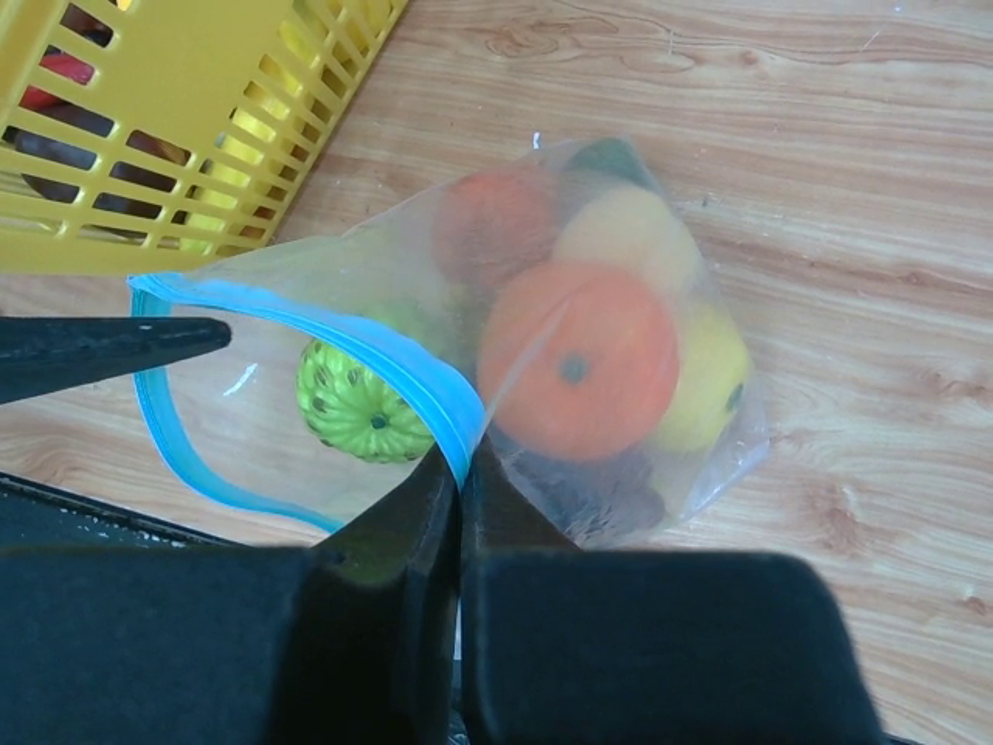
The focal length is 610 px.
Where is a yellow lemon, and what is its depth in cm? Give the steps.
Location: (703, 376)
Opposite edges: (690, 453), (723, 314)
Size in pixels = sqrt((723 - 690)^2 + (453 - 314)^2) = 143 px
Physical size ≈ 8.4 cm
Distance from the camera = focal length * physical size / size in pixels = 610 * 8.4 / 143 = 35.8 cm
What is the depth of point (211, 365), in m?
0.418
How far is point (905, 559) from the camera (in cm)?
34.0
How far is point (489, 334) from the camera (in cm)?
35.2
